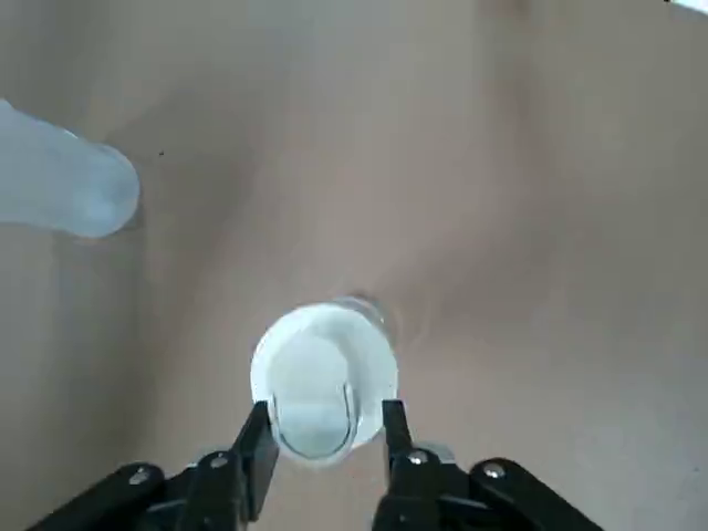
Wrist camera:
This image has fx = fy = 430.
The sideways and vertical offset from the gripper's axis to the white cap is 0.1 inches to the left and 0.7 inches up.
